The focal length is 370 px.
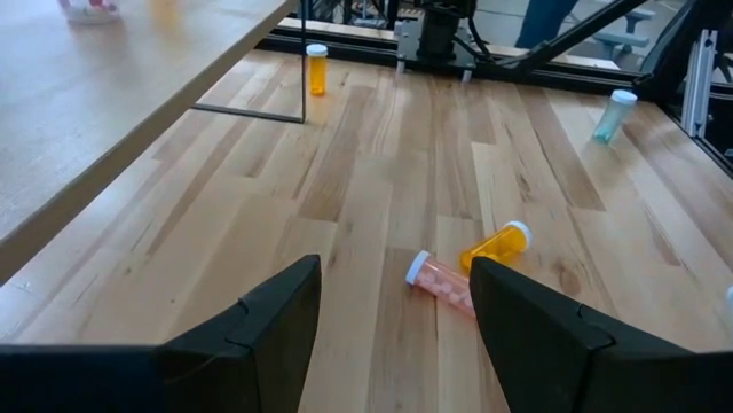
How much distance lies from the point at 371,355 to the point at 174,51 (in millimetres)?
229

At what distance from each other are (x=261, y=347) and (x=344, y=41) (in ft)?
2.18

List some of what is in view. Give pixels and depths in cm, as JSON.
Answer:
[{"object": "orange bottle", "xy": [499, 244], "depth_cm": 31.3}]

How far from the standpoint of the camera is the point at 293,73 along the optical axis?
1.843 feet

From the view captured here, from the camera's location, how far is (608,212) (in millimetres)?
378

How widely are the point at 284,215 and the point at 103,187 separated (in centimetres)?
19.2

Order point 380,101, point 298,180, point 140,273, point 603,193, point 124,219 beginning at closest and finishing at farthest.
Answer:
1. point 140,273
2. point 124,219
3. point 298,180
4. point 603,193
5. point 380,101

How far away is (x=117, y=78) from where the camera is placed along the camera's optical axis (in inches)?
7.66

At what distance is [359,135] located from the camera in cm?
44.7

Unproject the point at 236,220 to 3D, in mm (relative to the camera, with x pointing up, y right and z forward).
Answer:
(-10, -116, 326)

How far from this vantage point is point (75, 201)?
0.13 meters

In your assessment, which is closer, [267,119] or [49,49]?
[49,49]

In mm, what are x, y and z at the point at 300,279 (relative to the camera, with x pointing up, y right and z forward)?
(-16, -16, 86)

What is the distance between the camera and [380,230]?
0.33m

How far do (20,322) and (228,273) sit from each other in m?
0.13

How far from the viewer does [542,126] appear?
50.5 centimetres

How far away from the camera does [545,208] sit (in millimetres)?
376

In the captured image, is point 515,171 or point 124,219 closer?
point 124,219
